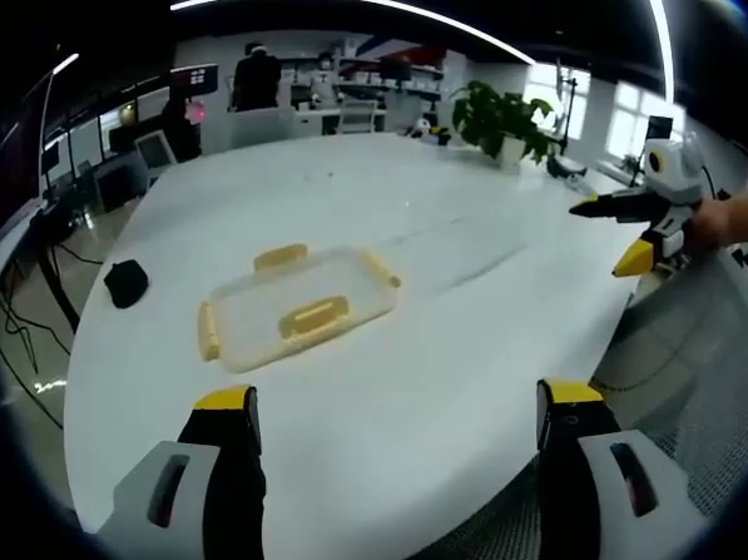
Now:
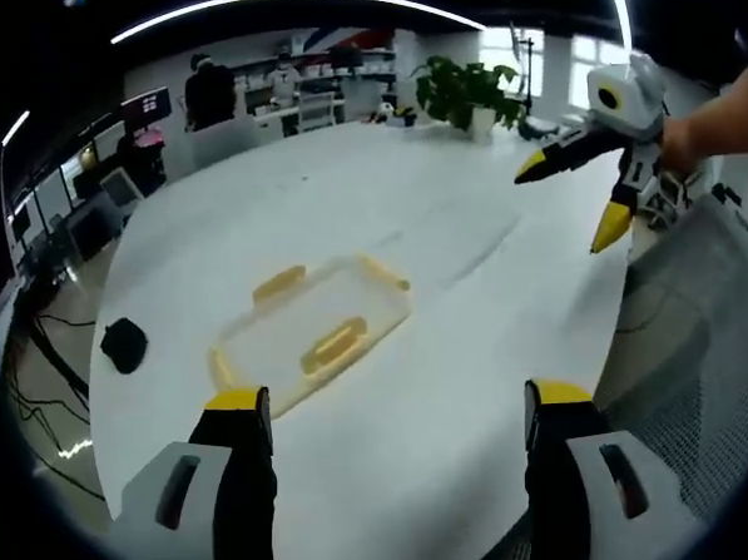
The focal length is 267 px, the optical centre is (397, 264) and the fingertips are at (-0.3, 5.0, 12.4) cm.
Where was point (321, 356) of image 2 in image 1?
[298, 324]
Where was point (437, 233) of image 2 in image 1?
[443, 244]
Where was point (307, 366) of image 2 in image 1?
[284, 330]
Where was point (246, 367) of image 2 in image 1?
[231, 324]
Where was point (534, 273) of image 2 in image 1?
[529, 296]
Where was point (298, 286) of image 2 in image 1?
[298, 263]
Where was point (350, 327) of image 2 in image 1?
[331, 304]
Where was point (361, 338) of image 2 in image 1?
[340, 318]
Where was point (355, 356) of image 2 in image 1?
[334, 333]
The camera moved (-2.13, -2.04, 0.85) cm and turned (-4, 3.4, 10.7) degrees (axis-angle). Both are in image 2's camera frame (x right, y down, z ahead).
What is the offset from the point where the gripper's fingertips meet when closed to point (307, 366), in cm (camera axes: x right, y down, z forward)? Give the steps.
In image 1: (284, 330)
Lens distortion: small
Without the rotation = (284, 330) rotated by (4, -3.4, -10.7) degrees = (280, 333)
Parallax in y = 333 - 366 = -33 px
Pixels from centre = 333 - 264 = 69 px
Depth = (focal length * move down - pixels from centre * move ahead) / parallax = (267 * (-2.04) - 69 * 0.85) / (-33) = (-544.68 - 58.65) / (-33) = -603.33 / (-33) = 18.3 cm
Right of the camera ≈ -6.8 cm
Down from the camera ≈ 7.7 cm
Offset = (right, down, depth) - fingertips = (-6.8, 7.7, 18.3) - (-0.3, 5.0, 12.4) = (-6.5, 2.7, 5.9) cm
Between the fingers? no
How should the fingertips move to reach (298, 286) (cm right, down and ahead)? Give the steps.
In image 1: (298, 263)
Lens distortion: small
Without the rotation = (298, 263) rotated by (4, -3.4, -10.7) degrees = (279, 265)
Parallax in y = 265 - 286 = -21 px
Pixels from centre = 265 - 264 = 1 px
Depth = (focal length * move down - pixels from centre * move ahead) / parallax = (267 * (-2.04) - 1 * 0.85) / (-21) = (-544.68 - 0.85) / (-21) = -545.53 / (-21) = 26.0 cm
Right of the camera ≈ -10.2 cm
Down from the camera ≈ 2.3 cm
Offset = (right, down, depth) - fingertips = (-10.2, 2.3, 26.0) - (-0.3, 5.0, 12.4) = (-9.9, -2.7, 13.6) cm
Between the fingers? no
